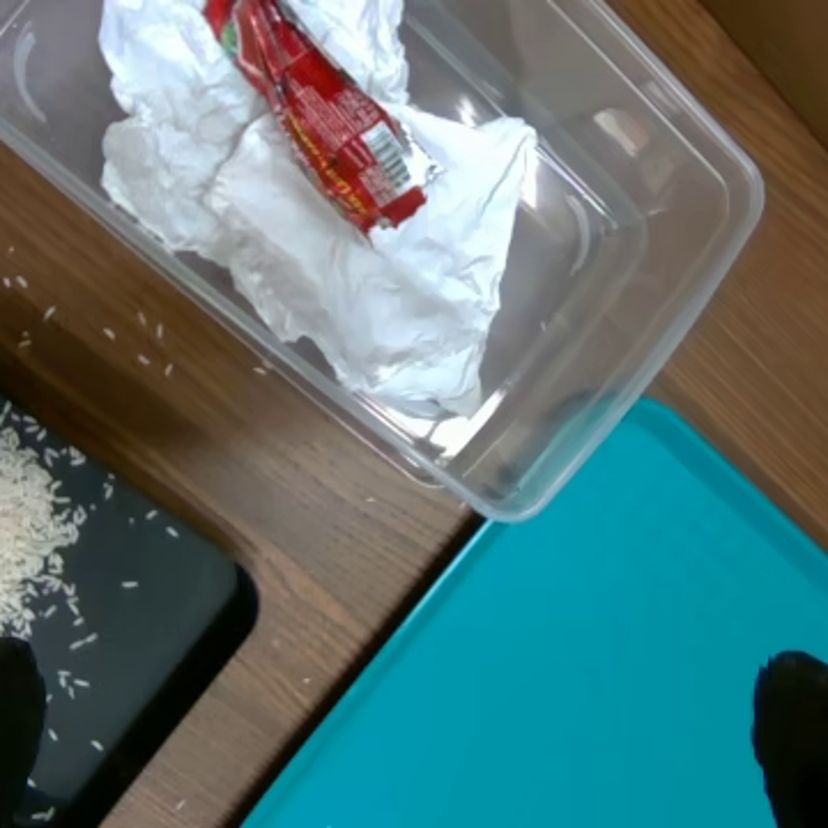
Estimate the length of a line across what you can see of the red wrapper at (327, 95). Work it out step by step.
Real span ≈ 4.0 cm
Opposite edges: (283, 127), (353, 78)
Apparent span = √((353 - 283)² + (127 - 78)²) = 85 px
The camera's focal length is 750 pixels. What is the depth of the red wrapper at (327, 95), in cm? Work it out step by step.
Distance from the camera = focal length × real span / apparent span = 750 × 4.0 / 85 = 35.3 cm
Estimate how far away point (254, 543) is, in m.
0.383
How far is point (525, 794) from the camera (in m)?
0.425
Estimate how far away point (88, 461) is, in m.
0.358
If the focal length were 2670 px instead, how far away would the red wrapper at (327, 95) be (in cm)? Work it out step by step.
Distance from the camera = focal length × real span / apparent span = 2670 × 4.0 / 85 = 125.6 cm
